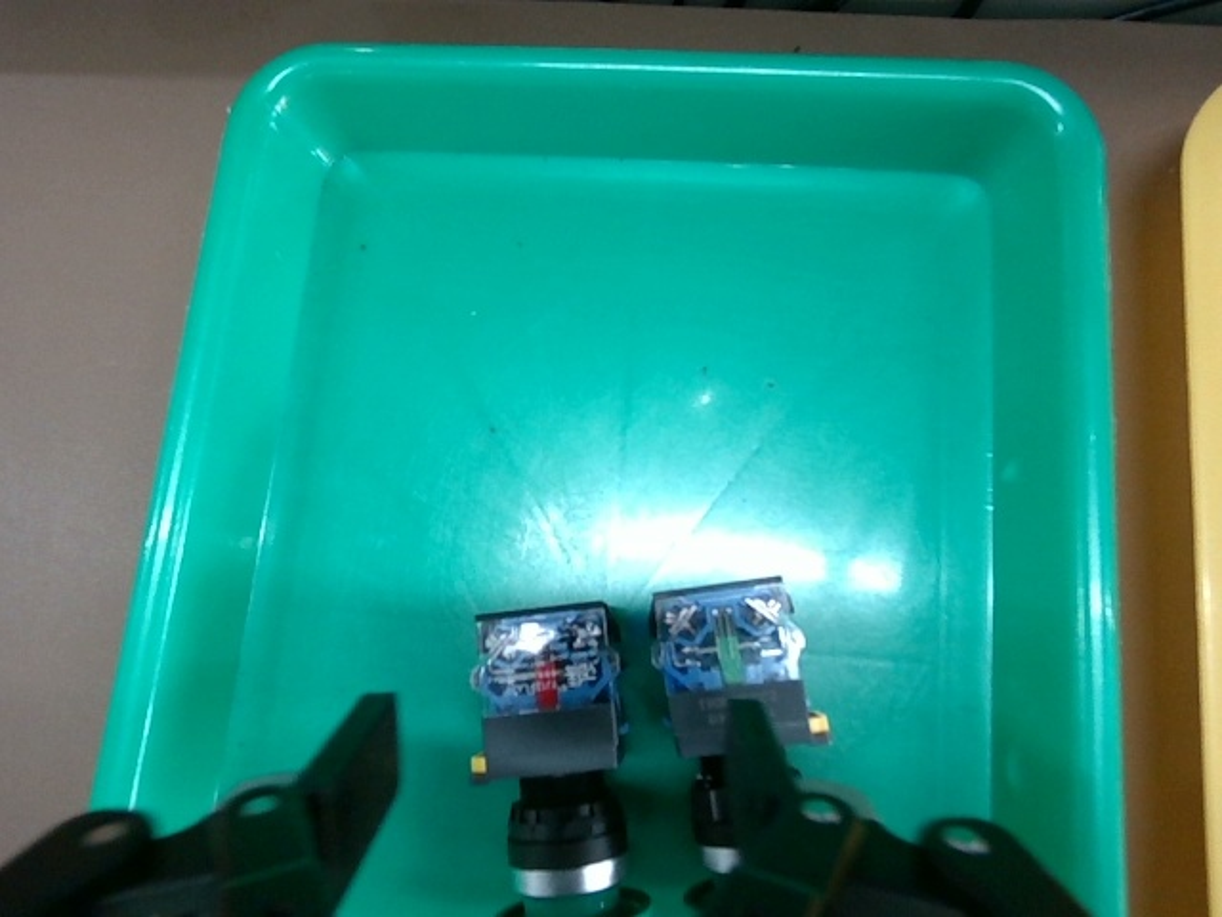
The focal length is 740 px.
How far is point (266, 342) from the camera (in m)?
0.221
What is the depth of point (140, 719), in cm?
18.7
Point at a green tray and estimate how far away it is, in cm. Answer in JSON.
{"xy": [558, 325], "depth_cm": 22.4}
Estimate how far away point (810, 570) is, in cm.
20.7
